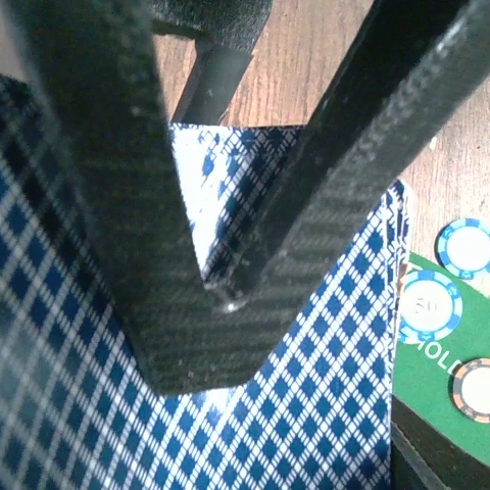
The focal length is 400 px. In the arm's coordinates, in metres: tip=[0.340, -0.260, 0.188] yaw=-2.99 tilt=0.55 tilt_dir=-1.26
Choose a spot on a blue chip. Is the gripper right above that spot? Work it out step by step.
Blue chip: at (470, 247)
Spot straight below the gripper: (248, 394)
Error right in the image ≈ 0.128 m
Error up in the image ≈ 0.052 m
Image right, in the arm's axes = (cos(yaw), sin(yaw)) = (cos(-2.99), sin(-2.99)) = (-0.989, -0.151)
Image up, in the arm's axes = (-sin(yaw), cos(yaw)) = (0.151, -0.989)
Move = error right × image right + error up × image up = 0.128 × (-0.989, -0.151) + 0.052 × (0.151, -0.989) = (-0.119, -0.071) m
Goal = tip + move = (0.340, -0.260) + (-0.119, -0.071) = (0.221, -0.331) m
Length of the move = √((-0.119)² + (-0.071)²) = 0.139 m
Lined up (within 0.02 m)? 0.139 ≥ 0.02, so no
